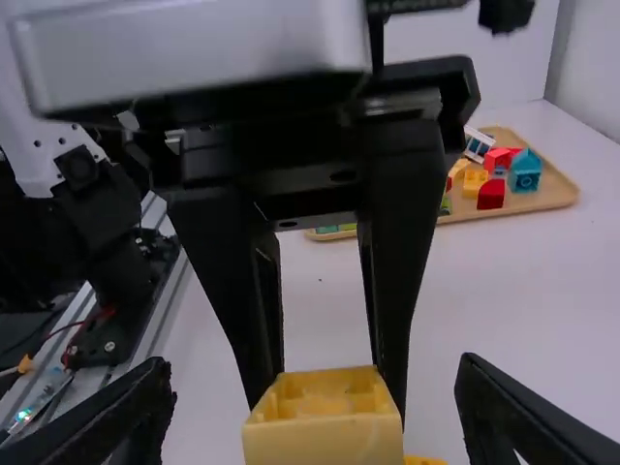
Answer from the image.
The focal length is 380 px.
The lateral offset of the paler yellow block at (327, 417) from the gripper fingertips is 0.3 cm right.
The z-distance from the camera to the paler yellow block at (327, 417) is 7.4 cm.
